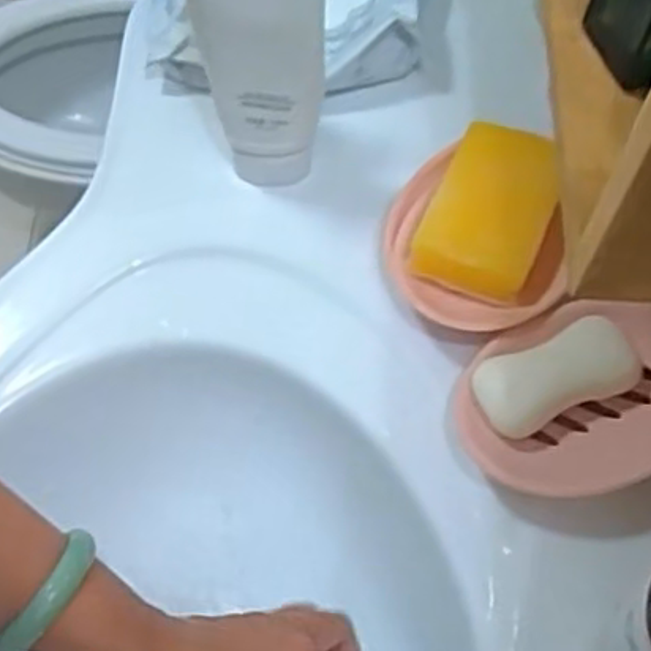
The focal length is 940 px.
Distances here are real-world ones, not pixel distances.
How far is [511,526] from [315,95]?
0.904 ft

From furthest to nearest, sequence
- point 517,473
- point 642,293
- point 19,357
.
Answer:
1. point 19,357
2. point 517,473
3. point 642,293

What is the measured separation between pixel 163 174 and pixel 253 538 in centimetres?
25.7

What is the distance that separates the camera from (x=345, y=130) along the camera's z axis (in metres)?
0.67

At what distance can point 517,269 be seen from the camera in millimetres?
544

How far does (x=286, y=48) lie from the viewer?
54.6 centimetres

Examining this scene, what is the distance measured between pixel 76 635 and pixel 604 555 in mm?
281

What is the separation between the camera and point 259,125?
0.59m

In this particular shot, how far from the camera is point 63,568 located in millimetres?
426

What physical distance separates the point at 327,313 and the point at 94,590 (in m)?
0.24

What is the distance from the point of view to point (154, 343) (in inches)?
23.71

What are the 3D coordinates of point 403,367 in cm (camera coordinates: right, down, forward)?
(4.7, 2.6, 58.4)

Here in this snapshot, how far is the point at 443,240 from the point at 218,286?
0.15 m

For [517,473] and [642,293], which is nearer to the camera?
[642,293]

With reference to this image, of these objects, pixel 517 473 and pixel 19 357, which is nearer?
pixel 517 473

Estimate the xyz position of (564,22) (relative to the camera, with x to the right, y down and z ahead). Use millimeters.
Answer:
(114, -145, 462)

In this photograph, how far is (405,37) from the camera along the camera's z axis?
638 millimetres

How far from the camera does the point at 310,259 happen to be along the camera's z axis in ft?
2.01

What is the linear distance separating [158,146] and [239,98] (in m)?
0.11

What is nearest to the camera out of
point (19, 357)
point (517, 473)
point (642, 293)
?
point (642, 293)

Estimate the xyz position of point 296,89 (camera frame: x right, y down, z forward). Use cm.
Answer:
(-1.8, -14.1, 56.7)

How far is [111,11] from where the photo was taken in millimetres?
1365
